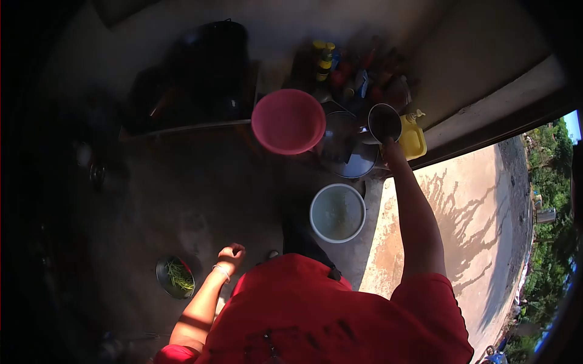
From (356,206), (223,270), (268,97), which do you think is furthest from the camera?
(356,206)

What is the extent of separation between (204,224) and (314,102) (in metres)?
1.151

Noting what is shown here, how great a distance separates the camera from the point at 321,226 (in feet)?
3.443

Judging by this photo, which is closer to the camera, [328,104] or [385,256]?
[328,104]

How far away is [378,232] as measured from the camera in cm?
142.5

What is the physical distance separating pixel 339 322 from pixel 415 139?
26.65 inches

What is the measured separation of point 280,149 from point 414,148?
51.9 centimetres

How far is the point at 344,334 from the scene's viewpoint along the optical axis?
0.163 m

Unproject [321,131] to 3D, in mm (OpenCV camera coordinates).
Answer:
(75, -216, 700)

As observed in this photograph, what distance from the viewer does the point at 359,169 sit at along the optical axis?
2.723 ft

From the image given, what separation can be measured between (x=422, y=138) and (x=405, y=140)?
0.075 metres

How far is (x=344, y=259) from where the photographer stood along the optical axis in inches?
53.45

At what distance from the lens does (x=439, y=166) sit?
1.745 m

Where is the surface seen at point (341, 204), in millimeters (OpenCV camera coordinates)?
(238, 105, 1096)

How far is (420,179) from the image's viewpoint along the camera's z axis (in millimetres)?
1694

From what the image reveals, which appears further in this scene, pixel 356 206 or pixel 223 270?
pixel 356 206

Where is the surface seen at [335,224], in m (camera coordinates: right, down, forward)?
(0.199, 0.221, 1.072)

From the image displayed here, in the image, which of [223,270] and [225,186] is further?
[225,186]

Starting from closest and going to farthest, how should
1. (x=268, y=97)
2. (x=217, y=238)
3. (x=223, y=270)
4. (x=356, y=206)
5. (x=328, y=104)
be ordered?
(x=223, y=270), (x=268, y=97), (x=328, y=104), (x=356, y=206), (x=217, y=238)

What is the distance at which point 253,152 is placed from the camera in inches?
60.92

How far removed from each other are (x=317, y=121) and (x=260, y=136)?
0.734 ft

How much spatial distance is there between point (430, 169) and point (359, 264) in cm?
130.1

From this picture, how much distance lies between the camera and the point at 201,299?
0.329 meters
